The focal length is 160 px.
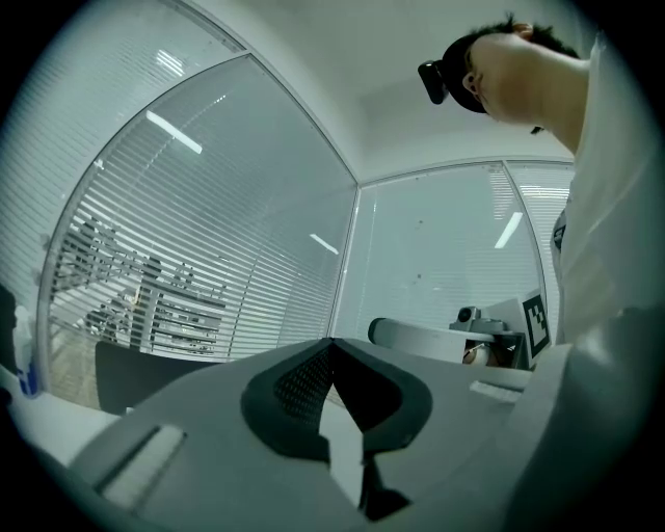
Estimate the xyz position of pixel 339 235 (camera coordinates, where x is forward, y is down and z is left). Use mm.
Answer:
(958, -181, -37)

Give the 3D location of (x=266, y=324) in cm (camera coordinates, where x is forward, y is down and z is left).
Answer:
(61.2, 25.5, 28.3)

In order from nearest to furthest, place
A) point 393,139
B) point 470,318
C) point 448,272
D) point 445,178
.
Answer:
point 470,318 < point 448,272 < point 445,178 < point 393,139

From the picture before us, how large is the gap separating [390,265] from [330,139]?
87.7cm

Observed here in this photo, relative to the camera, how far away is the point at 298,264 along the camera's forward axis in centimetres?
73.2

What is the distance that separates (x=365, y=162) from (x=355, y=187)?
0.366 m

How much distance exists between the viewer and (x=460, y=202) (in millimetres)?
737

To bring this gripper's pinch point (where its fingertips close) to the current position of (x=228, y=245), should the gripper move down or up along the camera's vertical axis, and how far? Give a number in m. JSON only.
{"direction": "up", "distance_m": 0.120}

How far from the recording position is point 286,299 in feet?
2.249

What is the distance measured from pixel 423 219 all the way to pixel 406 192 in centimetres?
24.2

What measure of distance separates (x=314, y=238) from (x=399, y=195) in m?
0.643

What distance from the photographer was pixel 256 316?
57.7cm

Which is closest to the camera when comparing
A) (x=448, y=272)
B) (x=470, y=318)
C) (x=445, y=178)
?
(x=470, y=318)

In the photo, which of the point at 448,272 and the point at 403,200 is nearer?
the point at 448,272

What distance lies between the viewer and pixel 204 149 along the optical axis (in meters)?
0.377

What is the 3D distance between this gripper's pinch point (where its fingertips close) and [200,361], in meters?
0.589

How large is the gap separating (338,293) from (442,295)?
0.558m

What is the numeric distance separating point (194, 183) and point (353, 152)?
51.68 inches

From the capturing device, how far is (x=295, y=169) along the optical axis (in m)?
0.701

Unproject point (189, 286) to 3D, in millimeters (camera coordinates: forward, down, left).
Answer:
(384, 67, 444)

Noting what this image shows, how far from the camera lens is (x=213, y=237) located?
0.449 meters

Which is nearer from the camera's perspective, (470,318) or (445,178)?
(470,318)

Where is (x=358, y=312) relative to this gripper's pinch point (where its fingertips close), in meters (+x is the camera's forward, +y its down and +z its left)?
(0.720, 0.207, -0.132)

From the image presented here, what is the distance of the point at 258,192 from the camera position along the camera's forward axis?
581mm

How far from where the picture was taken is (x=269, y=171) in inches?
24.03

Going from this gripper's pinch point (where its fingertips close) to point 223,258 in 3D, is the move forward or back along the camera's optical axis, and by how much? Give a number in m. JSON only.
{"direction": "forward", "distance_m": 0.373}

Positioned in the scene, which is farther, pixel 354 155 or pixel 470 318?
pixel 354 155
